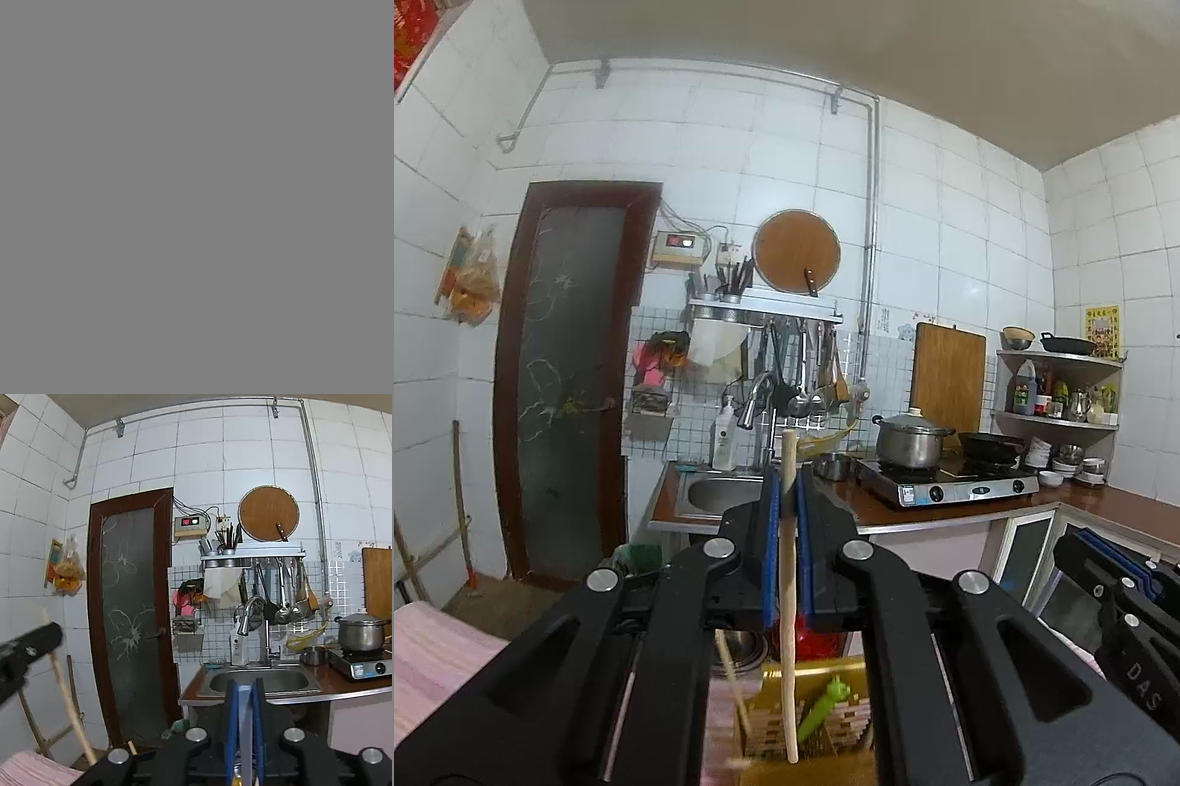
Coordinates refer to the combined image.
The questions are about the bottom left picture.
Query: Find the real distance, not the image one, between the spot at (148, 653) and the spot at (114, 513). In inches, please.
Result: roughly 39.6 in
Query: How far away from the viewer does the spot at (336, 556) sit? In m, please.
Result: roughly 1.379 m
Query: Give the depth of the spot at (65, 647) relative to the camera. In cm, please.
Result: roughly 172.9 cm
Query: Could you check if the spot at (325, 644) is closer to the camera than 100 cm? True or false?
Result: false
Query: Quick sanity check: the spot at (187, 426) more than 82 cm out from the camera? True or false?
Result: true
